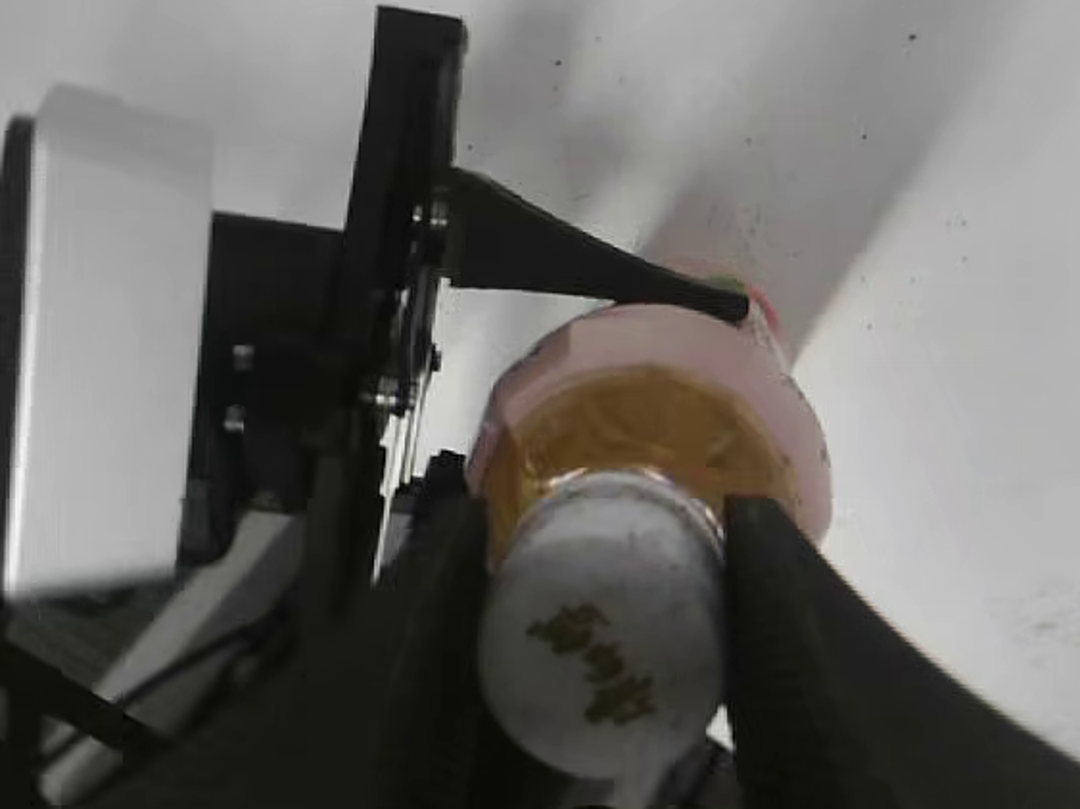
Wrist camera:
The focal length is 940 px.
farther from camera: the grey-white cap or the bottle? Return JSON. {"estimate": "bottle"}
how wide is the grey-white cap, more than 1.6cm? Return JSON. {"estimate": true}
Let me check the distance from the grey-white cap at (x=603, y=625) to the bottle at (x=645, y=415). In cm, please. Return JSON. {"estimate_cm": 4.6}
